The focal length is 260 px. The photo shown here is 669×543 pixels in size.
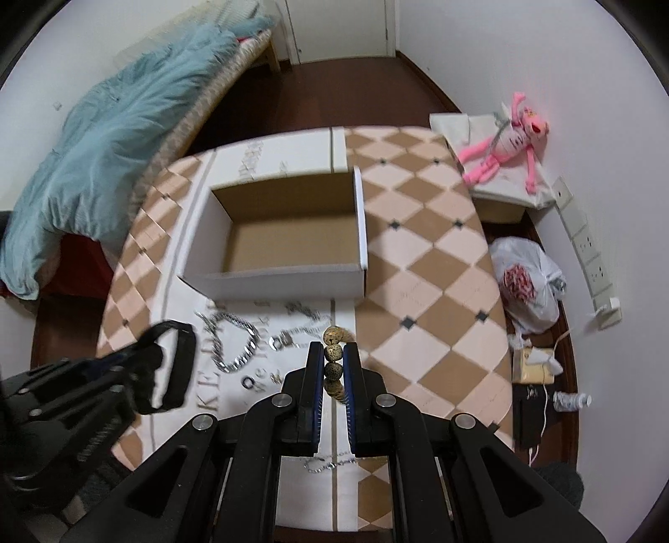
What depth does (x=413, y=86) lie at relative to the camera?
126.9 centimetres

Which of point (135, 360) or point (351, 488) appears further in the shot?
point (351, 488)

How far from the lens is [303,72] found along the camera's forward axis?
1.535m

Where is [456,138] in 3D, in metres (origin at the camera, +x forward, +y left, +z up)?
(0.712, -0.429, 0.503)

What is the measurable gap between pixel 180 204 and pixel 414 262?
1.234ft

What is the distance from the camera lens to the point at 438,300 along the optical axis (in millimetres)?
255

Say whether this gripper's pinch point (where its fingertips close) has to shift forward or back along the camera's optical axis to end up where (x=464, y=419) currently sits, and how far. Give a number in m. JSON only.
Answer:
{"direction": "back", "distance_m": 0.068}

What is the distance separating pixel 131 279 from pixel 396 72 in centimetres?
204.9

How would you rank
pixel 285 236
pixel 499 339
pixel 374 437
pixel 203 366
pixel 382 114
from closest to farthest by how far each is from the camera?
pixel 374 437
pixel 499 339
pixel 203 366
pixel 285 236
pixel 382 114

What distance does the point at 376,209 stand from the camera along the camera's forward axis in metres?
0.310

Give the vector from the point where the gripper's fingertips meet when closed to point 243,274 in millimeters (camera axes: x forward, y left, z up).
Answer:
(83, 77, 45)

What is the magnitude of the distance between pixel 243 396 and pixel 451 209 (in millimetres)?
331

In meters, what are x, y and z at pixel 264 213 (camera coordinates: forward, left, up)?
(0.313, 0.087, 0.090)

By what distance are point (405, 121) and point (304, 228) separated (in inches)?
45.75

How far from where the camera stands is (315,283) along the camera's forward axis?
230 millimetres

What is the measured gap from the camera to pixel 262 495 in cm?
4.0

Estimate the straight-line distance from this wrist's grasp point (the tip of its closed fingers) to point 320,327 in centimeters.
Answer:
13.0

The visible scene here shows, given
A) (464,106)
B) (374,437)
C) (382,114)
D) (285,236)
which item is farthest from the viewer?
(382,114)

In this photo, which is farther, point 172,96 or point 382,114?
point 382,114

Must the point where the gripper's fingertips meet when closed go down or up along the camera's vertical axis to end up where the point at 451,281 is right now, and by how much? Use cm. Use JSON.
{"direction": "up", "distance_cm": 3.9}

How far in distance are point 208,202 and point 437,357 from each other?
300 millimetres

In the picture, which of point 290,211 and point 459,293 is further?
point 290,211

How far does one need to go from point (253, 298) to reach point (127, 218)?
404 millimetres

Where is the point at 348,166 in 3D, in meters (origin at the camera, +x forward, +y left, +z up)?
(0.349, -0.023, 0.172)

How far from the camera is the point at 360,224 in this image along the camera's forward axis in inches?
8.59

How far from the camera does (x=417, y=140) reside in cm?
36.4

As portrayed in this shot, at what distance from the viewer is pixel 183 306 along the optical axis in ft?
0.939
